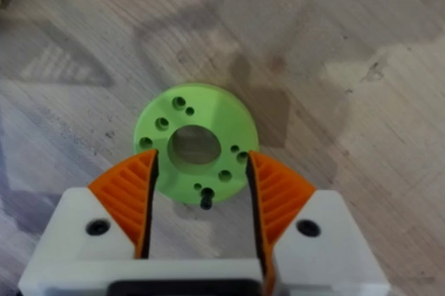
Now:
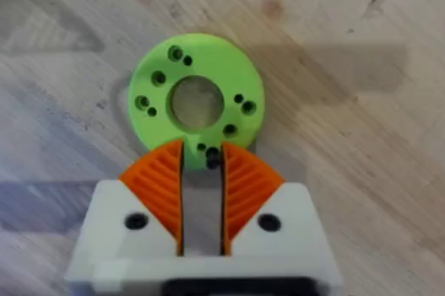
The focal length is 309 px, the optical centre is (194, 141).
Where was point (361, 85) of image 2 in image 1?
[354, 141]
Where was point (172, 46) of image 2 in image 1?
[177, 97]
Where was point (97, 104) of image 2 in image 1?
[106, 133]
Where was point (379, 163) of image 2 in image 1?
[361, 210]
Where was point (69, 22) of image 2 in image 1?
[82, 58]
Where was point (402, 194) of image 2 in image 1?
[379, 238]
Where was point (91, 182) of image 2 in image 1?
hidden
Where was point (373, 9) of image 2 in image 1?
[374, 73]
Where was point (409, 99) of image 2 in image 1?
[397, 157]
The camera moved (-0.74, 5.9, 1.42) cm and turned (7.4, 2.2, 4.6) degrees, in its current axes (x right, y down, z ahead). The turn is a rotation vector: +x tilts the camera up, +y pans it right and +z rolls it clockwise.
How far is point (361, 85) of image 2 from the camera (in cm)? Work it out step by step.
In image 1: (354, 141)
Lens distortion: small
With the camera's turn undone = (354, 141) rotated by (-7.4, -2.2, -4.6) degrees = (341, 168)
Shift in y = 168 - 85 = 83 px
Pixels from centre = 168 - 141 = 27 px
Depth = (focal length * move down - pixels from centre * move ahead) / shift = (309 * 5.9 - 27 * 1.42) / 83 = (1823.1 - 38.34) / 83 = 1784.76 / 83 = 21.5 cm
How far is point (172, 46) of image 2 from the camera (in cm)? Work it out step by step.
In image 1: (177, 97)
Lens distortion: small
With the camera's turn undone = (177, 97) rotated by (-7.4, -2.2, -4.6) degrees = (163, 139)
Shift in y = 139 - 46 = 93 px
Pixels from centre = 139 - 141 = -2 px
Depth = (focal length * move down - pixels from centre * move ahead) / shift = (309 * 5.9 - (-2) * 1.42) / 93 = (1823.1 - (-2.84)) / 93 = 1825.94 / 93 = 19.6 cm
